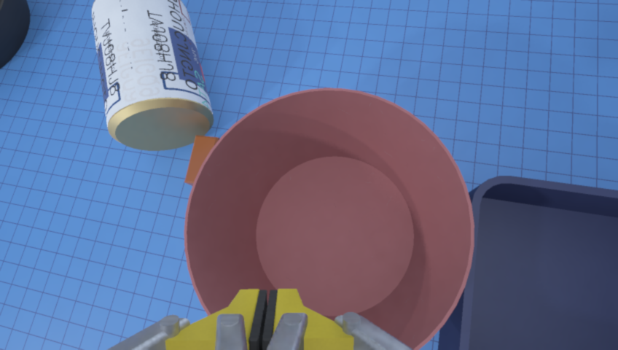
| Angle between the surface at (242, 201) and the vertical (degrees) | 15 |
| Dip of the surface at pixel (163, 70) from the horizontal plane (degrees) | 37 |
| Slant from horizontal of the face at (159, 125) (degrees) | 90 |
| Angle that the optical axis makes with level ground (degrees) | 73 |
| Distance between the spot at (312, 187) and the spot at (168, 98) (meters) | 0.119 |
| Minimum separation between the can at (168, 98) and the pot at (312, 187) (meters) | 0.051 |
